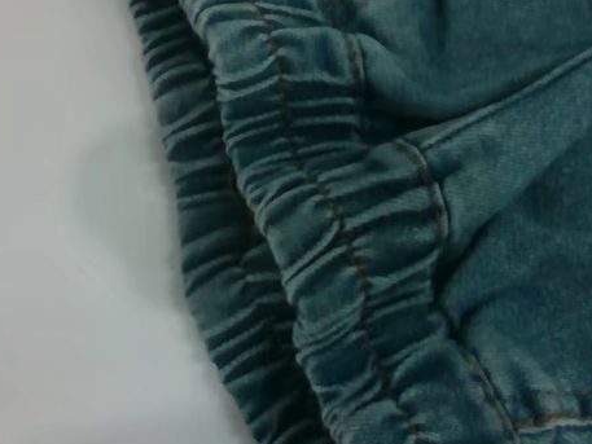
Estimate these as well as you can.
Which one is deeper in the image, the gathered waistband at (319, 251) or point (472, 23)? It would be point (472, 23).
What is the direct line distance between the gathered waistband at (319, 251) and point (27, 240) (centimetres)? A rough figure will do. Close to 8 cm.
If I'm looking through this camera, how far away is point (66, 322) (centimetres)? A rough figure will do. It's roughly 21 cm from the lens.
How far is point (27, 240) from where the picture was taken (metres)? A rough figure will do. Somewhere near 0.21 m.
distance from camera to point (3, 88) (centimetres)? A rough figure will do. The camera is 23 cm from point (3, 88).
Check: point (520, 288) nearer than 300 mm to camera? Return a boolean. true
